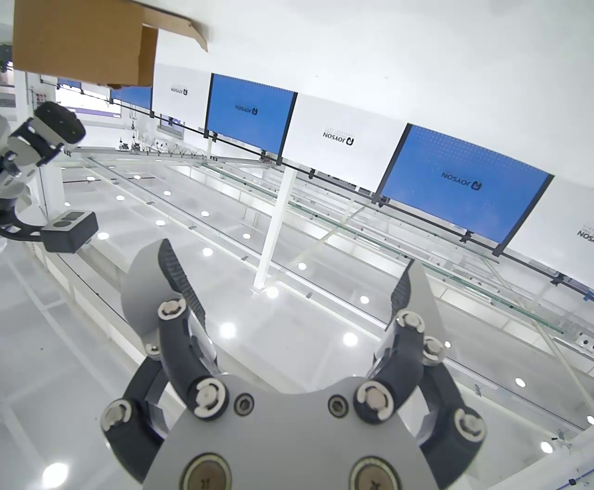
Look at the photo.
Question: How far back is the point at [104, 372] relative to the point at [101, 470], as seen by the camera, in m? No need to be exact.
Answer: My estimate is 1.0m.

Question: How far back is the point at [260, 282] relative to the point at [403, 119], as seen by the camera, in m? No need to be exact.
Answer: My estimate is 4.1m.

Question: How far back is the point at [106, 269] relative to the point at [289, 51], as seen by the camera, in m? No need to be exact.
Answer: My estimate is 5.5m.

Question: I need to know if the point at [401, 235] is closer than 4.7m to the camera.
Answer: no

